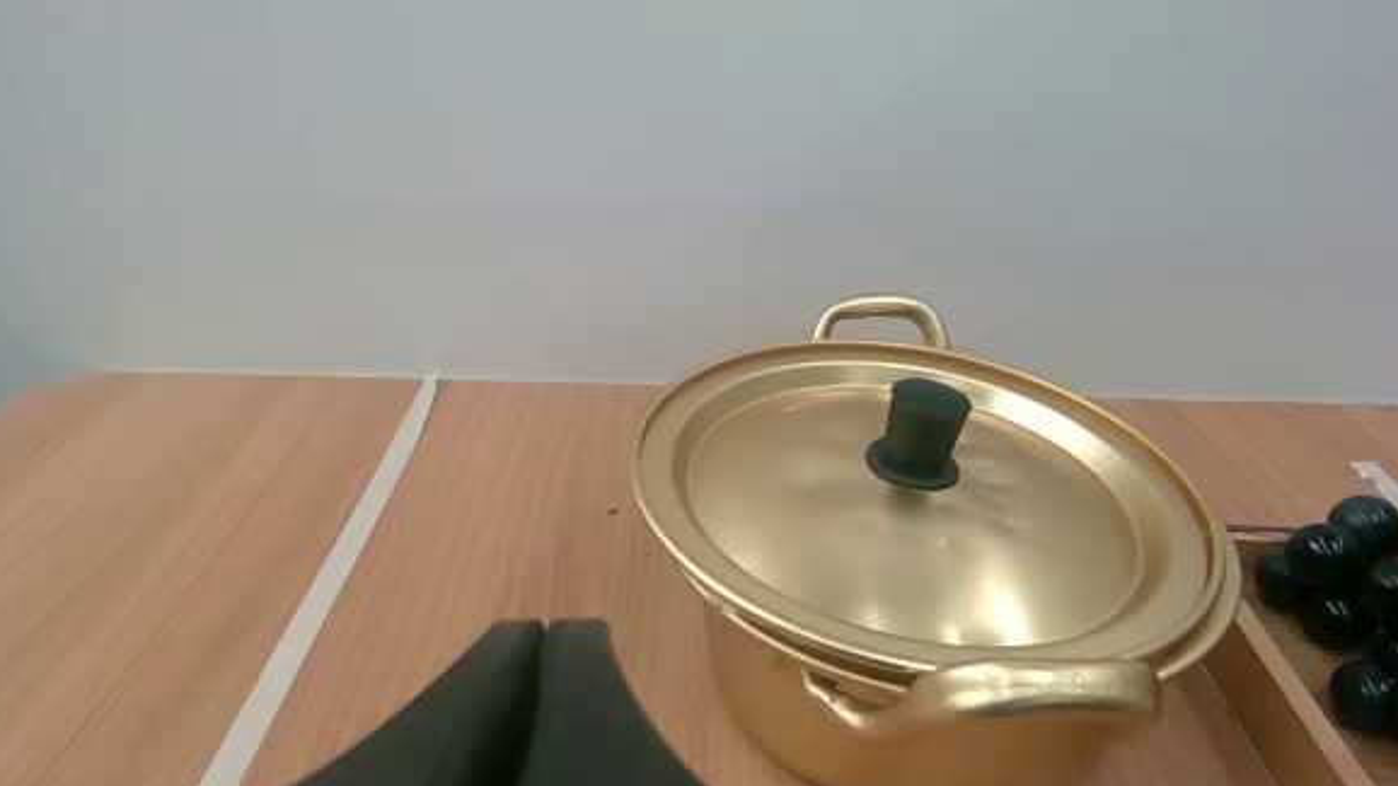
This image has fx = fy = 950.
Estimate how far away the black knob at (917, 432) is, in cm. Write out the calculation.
Actual span: about 3.2 cm
Endpoints: (909, 488), (926, 380)
Span in pixels = sqrt((926 - 909)^2 + (488 - 380)^2) = 109 px
Depth = focal length * actual span / span in pixels = 950 * 3.2 / 109 = 27.9 cm
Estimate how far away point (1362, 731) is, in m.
0.282
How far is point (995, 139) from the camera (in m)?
0.422
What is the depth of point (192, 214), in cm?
45.8
